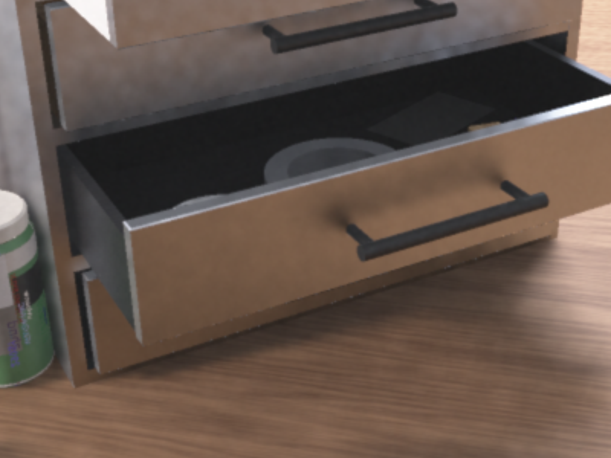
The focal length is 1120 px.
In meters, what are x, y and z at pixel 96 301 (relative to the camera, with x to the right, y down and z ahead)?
(-0.149, 0.052, 0.798)

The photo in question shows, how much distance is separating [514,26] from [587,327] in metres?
0.245

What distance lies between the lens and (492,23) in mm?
857

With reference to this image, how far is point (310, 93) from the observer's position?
952 mm

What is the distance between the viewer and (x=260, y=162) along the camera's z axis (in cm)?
90.4

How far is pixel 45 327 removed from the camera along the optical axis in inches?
33.00

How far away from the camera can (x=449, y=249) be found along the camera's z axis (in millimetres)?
778

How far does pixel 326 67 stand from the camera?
2.635 ft

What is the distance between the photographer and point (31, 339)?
82.5cm

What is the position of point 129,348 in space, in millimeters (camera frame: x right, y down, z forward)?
(-131, 89, 830)

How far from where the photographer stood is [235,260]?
0.694m

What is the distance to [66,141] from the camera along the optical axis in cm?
74.5

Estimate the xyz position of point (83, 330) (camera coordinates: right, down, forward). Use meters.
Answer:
(-0.170, 0.078, 0.853)
